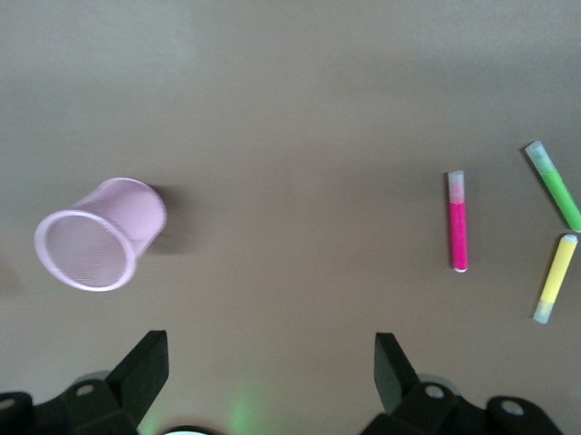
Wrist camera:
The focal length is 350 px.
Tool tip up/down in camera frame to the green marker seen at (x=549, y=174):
up
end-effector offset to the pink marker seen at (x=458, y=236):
right 203 millimetres; up 24 millimetres; forward 247 millimetres
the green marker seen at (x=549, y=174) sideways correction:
right 285 millimetres
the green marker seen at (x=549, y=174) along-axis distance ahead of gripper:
220 millimetres
